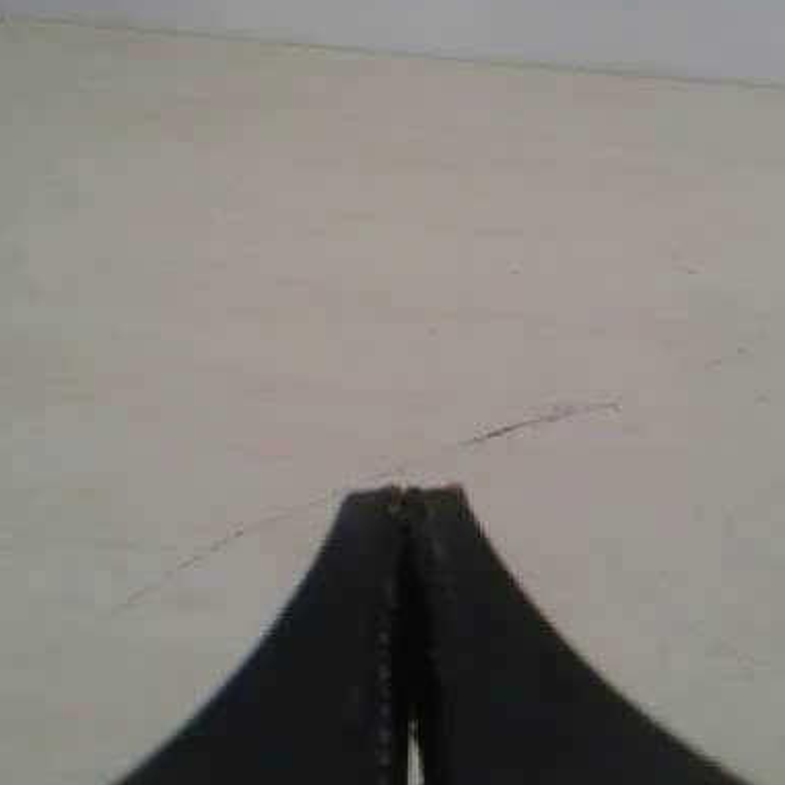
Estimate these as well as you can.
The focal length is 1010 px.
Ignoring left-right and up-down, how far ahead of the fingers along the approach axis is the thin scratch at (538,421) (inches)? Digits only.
9.7
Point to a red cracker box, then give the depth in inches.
Not visible
